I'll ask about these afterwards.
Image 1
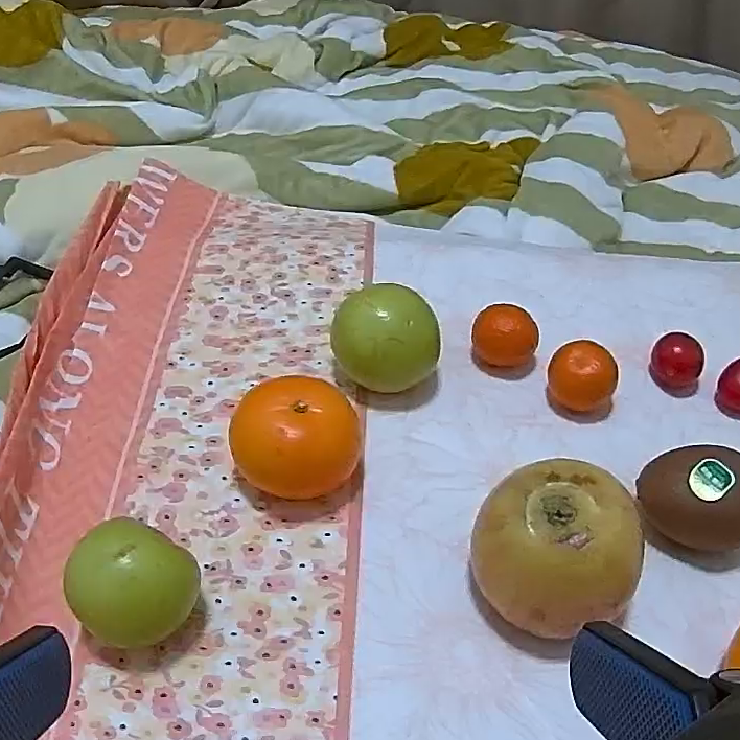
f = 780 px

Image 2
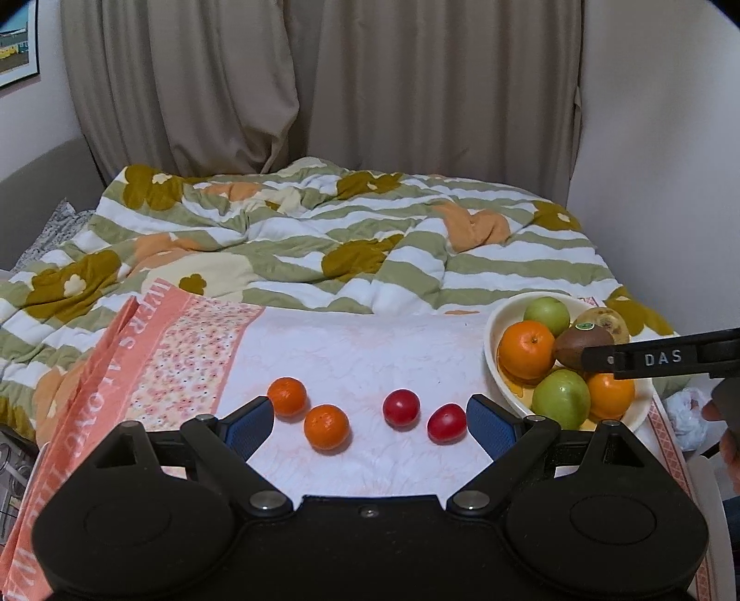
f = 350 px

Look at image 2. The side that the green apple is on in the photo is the right.
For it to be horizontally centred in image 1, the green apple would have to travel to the right.
